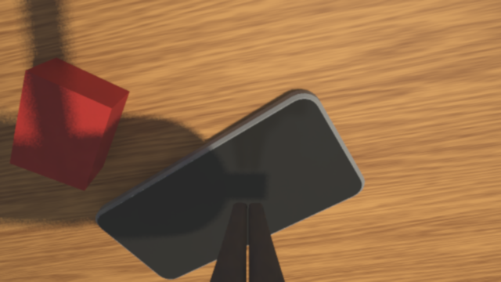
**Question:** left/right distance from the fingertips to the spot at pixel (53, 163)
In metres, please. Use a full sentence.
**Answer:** Taken left-right from the claw, the spot at pixel (53, 163) is located 0.091 m left.

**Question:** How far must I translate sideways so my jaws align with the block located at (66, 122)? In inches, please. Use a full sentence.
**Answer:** The lateral move that lines the hand up with the block located at (66, 122) is 3.1 in left.

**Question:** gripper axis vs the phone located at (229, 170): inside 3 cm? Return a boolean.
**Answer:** true

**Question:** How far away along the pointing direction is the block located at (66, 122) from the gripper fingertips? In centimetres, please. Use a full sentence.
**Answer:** The approach-axis offset between the TCP and the block located at (66, 122) is 0.6 cm.

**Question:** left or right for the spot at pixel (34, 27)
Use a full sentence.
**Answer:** Aligning the TCP with the spot at pixel (34, 27) requires a shift to the left.

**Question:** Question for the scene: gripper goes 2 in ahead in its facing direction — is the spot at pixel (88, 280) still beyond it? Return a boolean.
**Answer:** false

